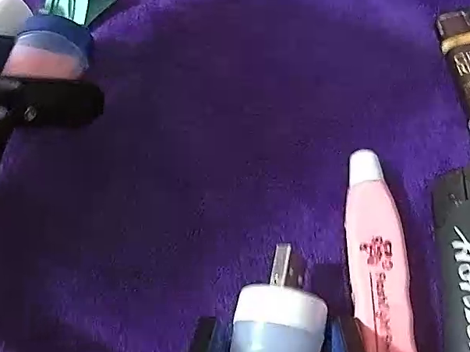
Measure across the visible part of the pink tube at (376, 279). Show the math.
Physical size ≈ 1.6 cm
Edges: (349, 282), (409, 276)
Apparent size = √((409 − 349)² + (282 − 276)²) = 60 px
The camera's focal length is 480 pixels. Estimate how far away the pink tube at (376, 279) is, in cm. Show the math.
Depth = focal length × physical size ÷ apparent size = 480 × 1.6 ÷ 60 = 12.8 cm
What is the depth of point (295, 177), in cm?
15.4
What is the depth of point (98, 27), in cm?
20.8
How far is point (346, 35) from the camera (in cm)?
18.2
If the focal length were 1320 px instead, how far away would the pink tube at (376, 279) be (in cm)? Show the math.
Depth = focal length × physical size ÷ apparent size = 1320 × 1.6 ÷ 60 = 35.2 cm
